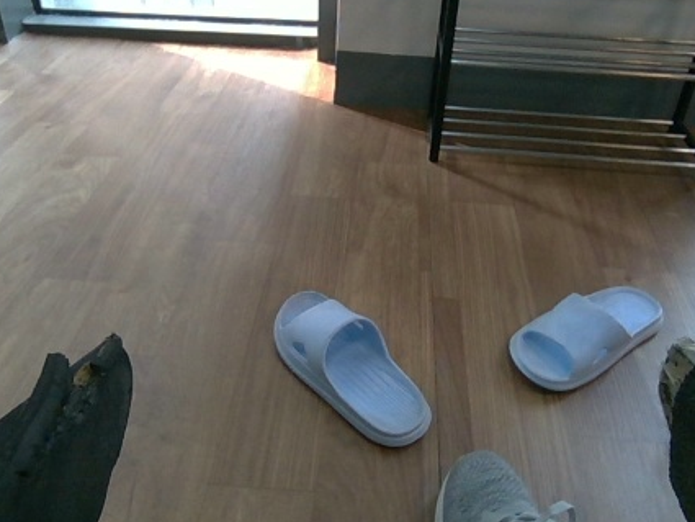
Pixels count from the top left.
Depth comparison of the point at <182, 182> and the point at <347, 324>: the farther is the point at <182, 182>.
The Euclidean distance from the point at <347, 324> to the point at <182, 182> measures 51 centimetres.
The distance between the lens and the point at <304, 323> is 75 centimetres.
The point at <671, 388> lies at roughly 10 centimetres from the camera.
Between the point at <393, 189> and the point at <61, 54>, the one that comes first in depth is the point at <393, 189>.
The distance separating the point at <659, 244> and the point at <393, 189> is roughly 42 centimetres.
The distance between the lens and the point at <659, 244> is 99 centimetres.
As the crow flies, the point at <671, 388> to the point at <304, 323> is 66 centimetres.
